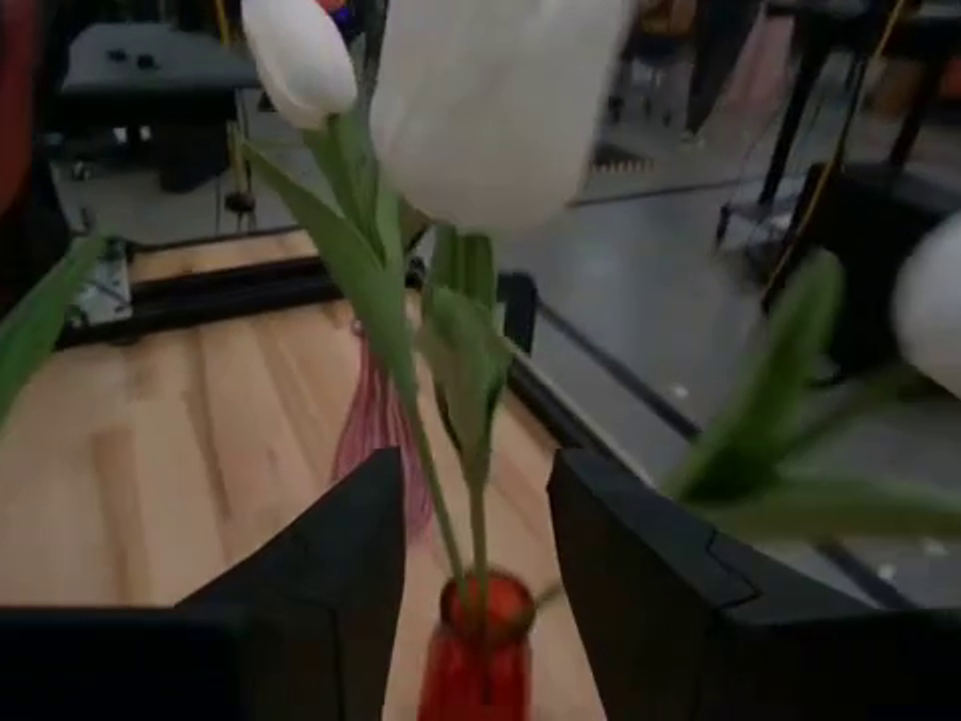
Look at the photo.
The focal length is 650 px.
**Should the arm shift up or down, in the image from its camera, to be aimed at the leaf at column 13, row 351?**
up

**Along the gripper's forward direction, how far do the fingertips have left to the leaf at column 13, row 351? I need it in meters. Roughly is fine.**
~0.03 m

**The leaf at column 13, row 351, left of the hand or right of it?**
left

